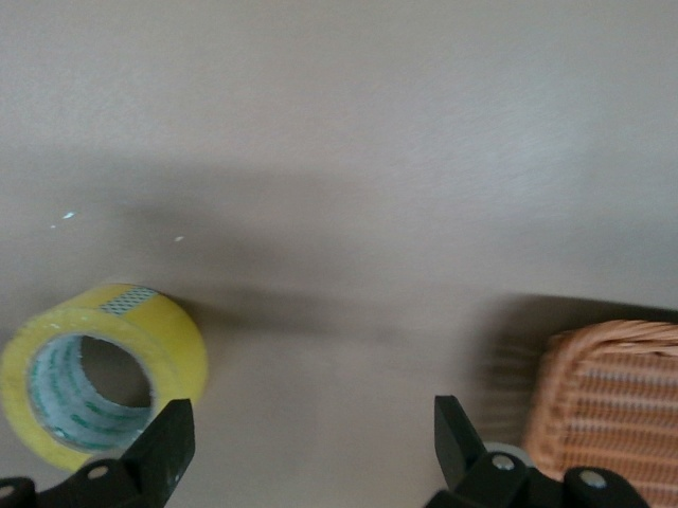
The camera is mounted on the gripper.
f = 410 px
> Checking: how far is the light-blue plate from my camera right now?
I don't see the light-blue plate anywhere in the frame.
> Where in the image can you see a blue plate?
I don't see a blue plate.
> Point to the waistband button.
I can't tell, because I don't see any waistband button.
